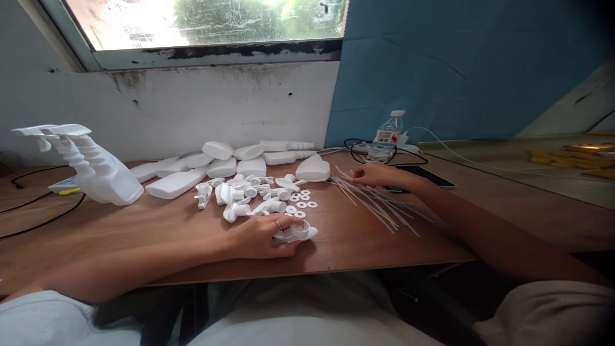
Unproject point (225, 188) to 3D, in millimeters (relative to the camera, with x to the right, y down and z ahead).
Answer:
(-205, 53, 365)

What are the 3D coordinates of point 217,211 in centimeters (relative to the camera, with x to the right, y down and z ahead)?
(-20.9, 12.1, 33.7)

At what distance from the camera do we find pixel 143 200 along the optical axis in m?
0.35

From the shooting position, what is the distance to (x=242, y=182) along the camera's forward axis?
0.41 m

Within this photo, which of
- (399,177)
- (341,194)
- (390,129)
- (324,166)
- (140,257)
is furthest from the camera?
(390,129)

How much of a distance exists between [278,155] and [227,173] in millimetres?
199

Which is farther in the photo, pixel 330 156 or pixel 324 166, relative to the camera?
pixel 330 156

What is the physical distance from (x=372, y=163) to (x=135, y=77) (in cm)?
80.0

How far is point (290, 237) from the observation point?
0.27 meters

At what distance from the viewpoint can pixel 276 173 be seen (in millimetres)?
535

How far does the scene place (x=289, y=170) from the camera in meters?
0.58

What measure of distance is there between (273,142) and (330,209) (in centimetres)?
39.5

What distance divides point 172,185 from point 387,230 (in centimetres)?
51.1

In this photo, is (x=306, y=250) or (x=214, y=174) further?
(x=214, y=174)

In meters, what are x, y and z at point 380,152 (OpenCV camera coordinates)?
(0.232, -0.091, 0.615)

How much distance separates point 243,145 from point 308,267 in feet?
2.00

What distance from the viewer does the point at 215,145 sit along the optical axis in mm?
453

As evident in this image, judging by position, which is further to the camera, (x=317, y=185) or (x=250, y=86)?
(x=250, y=86)

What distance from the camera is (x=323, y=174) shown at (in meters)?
0.47

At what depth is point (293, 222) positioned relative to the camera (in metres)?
0.26

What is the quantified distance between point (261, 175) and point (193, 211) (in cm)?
22.6

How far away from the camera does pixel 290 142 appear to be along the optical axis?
62.9cm

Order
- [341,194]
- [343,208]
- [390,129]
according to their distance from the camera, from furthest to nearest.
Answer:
1. [390,129]
2. [341,194]
3. [343,208]
